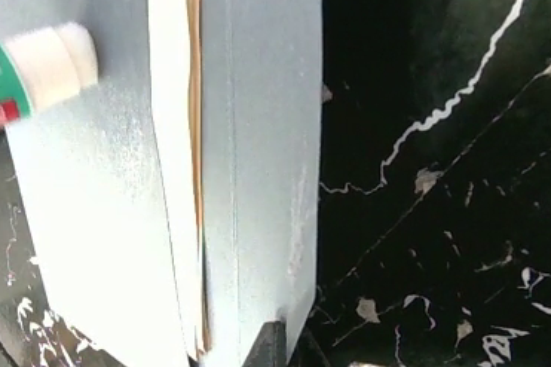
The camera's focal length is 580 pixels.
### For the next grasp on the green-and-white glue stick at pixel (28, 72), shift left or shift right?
Left, judging by the image.

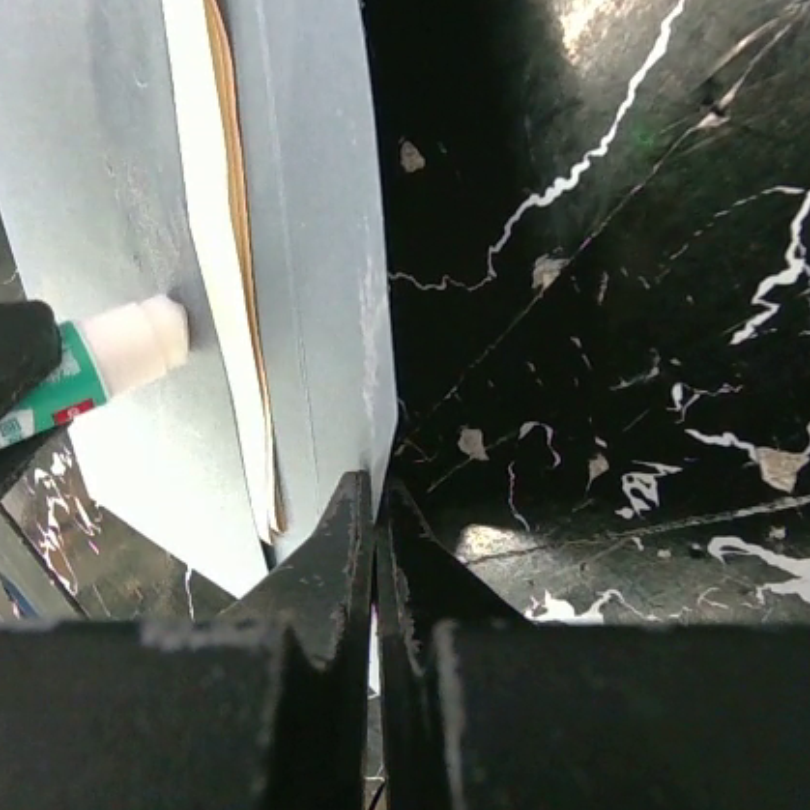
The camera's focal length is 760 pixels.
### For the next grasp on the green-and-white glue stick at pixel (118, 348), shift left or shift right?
Left, judging by the image.

